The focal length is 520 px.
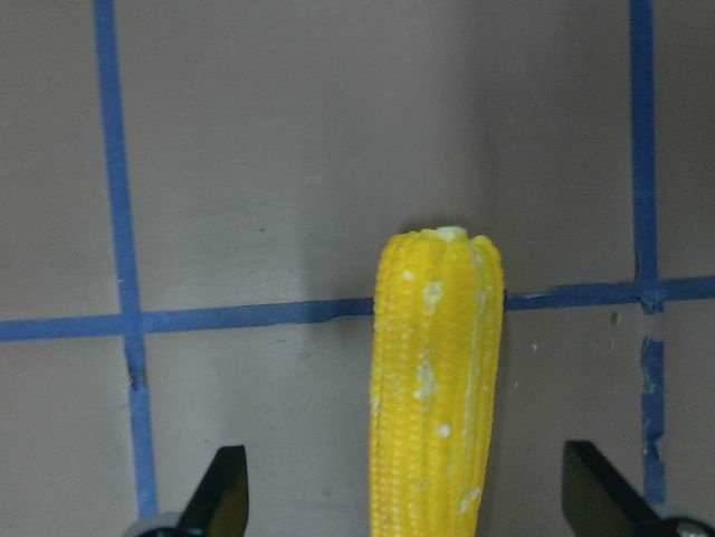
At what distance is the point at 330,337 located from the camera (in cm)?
23.9

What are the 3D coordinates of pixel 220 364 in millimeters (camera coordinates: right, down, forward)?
(-65, 44, 243)

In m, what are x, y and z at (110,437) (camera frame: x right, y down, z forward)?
(-0.120, 0.080, 0.248)

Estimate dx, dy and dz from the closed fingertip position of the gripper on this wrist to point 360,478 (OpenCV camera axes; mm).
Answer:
(-13, 40, 84)

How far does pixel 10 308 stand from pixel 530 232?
0.801 feet

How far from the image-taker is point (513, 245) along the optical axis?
232 millimetres

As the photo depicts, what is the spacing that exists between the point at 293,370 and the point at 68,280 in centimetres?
11.3

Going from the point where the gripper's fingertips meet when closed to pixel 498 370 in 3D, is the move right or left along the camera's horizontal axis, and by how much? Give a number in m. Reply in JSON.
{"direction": "right", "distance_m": 0.051}

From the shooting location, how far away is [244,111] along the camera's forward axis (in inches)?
9.15

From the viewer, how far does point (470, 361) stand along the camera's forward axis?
19.2cm

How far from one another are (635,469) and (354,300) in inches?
5.93

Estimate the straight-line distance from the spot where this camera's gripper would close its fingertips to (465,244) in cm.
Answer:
8.0

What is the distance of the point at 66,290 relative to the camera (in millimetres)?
243

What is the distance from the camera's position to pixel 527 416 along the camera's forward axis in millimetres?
238

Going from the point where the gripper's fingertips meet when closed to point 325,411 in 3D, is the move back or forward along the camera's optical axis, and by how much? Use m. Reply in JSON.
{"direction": "forward", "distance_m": 0.082}

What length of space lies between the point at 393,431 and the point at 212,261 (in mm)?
111

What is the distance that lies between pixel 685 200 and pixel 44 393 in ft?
1.011

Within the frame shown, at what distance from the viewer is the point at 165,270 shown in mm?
240

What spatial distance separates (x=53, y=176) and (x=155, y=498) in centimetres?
16.0

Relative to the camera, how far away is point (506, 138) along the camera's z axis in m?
0.228

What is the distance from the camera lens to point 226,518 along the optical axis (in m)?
0.124

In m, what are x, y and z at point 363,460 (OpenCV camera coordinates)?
(0.001, 0.089, 0.244)
